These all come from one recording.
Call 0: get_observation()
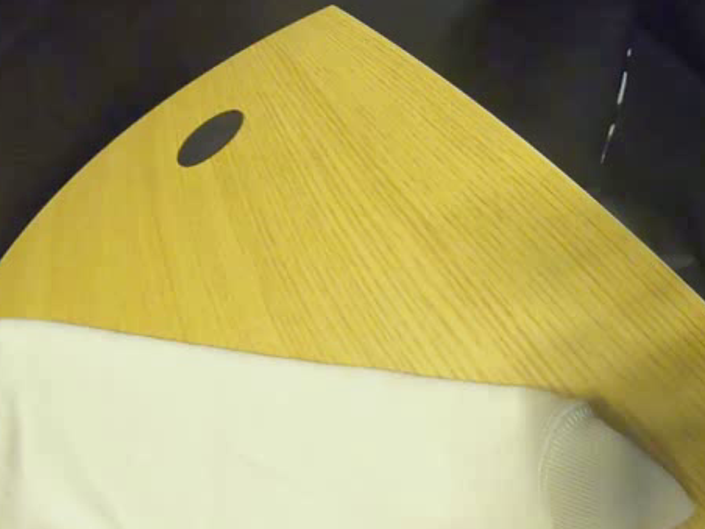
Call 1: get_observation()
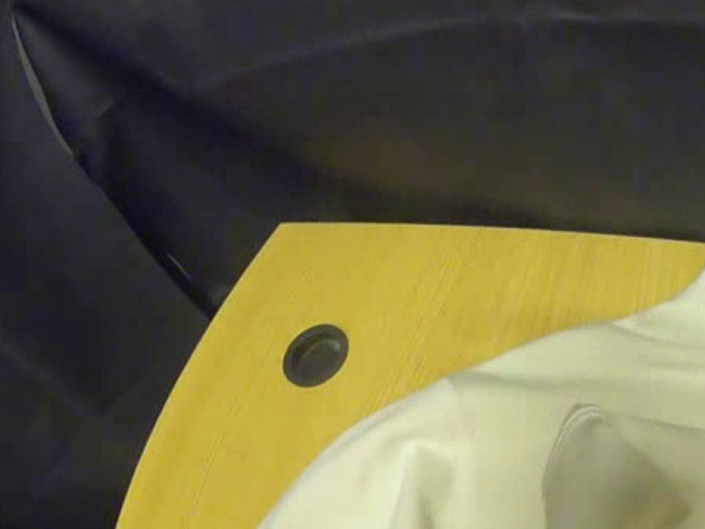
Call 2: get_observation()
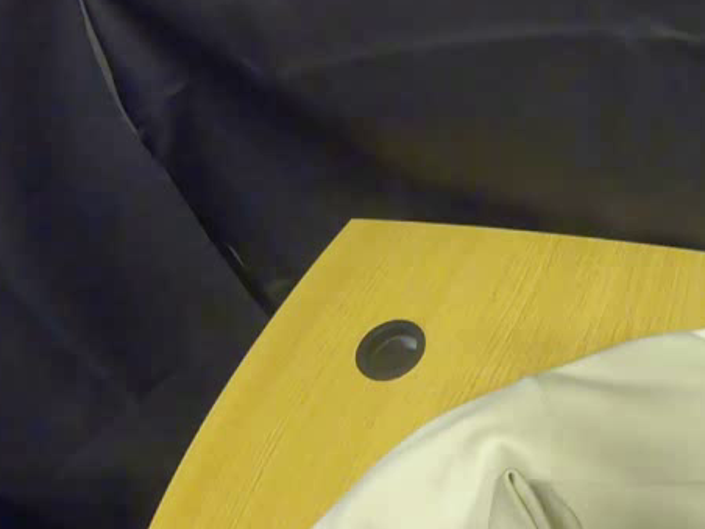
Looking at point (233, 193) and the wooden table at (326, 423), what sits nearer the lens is the wooden table at (326, 423).
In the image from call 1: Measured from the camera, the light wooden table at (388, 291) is 41.8 cm away.
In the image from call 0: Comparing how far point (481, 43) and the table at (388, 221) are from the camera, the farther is point (481, 43).
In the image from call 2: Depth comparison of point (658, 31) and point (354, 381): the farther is point (354, 381).
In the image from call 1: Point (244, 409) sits 39.1 cm from the camera.
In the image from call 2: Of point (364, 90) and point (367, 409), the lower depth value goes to point (367, 409).
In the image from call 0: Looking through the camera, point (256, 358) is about 21.5 cm away.
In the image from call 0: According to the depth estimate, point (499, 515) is 13.3 cm from the camera.
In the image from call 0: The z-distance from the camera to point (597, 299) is 16.3 cm.
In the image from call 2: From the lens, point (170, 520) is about 36.7 cm away.
